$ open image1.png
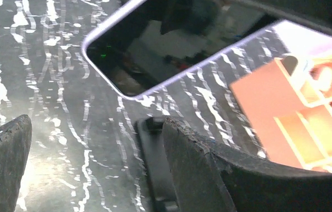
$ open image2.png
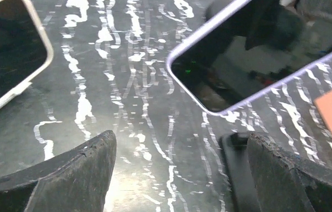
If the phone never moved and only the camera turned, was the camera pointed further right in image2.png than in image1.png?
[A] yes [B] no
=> [B]
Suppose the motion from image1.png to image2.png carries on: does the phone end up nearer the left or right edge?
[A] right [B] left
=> [A]
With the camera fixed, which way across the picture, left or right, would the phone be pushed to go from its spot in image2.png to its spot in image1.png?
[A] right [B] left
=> [B]
